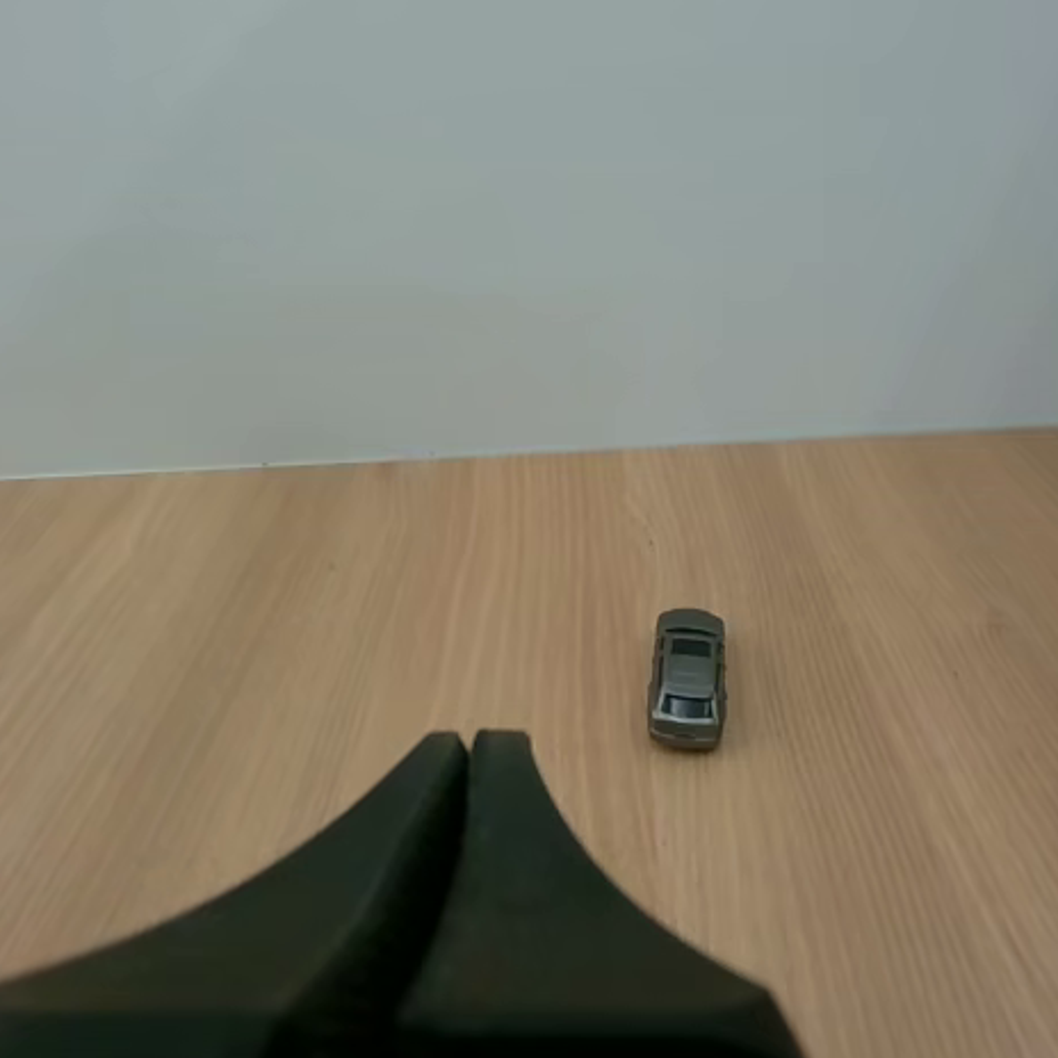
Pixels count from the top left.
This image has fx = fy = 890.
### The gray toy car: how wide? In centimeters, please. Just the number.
2.5

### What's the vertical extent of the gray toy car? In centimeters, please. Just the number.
2.2

